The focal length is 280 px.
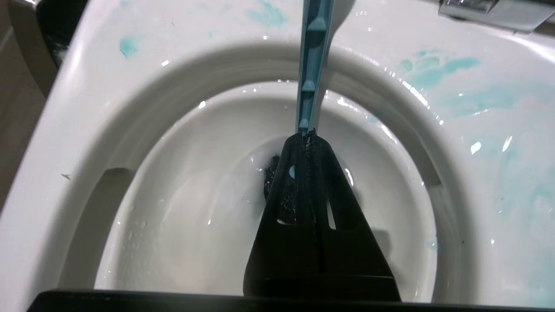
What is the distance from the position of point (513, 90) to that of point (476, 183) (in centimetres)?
6.5

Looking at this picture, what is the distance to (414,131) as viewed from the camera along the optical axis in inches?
7.68

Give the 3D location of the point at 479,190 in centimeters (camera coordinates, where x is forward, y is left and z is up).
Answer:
(16.9, -12.5, -2.0)

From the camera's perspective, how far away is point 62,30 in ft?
1.374

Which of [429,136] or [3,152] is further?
[3,152]

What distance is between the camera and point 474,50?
18.1 cm

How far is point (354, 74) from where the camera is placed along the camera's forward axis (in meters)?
0.202

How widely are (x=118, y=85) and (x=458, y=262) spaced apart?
27.3 centimetres

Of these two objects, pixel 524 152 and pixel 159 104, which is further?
pixel 159 104

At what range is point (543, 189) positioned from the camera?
0.540 ft

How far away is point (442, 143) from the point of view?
7.04 inches

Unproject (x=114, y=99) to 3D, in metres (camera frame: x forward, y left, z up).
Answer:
(0.208, 0.124, 0.044)

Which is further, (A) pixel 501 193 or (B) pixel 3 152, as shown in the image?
(B) pixel 3 152

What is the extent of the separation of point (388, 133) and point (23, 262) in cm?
26.6

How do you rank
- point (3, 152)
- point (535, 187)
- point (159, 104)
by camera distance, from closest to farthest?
1. point (535, 187)
2. point (159, 104)
3. point (3, 152)

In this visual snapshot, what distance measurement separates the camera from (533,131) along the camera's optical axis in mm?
170

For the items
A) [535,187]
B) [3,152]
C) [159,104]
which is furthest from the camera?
[3,152]

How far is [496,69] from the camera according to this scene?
6.99 inches

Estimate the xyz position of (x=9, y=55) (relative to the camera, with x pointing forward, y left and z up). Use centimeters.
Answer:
(41.6, 40.5, 15.5)

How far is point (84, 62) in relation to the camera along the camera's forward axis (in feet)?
0.710

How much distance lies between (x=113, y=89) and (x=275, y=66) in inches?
4.98

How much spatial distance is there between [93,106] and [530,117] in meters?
0.300

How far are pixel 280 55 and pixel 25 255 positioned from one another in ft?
0.731
